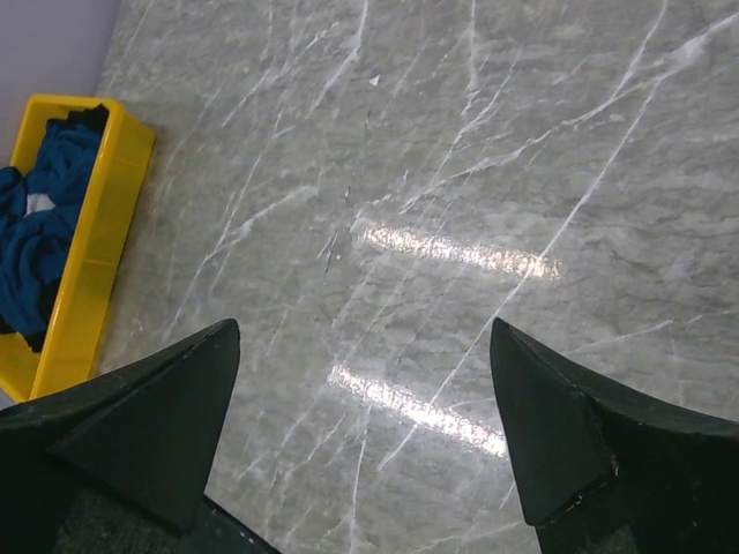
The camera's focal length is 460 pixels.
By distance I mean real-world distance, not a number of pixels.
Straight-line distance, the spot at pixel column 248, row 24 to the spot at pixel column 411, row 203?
31.3 cm

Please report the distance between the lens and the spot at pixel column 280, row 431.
39.9 cm

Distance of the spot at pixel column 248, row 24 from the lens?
50.2 cm

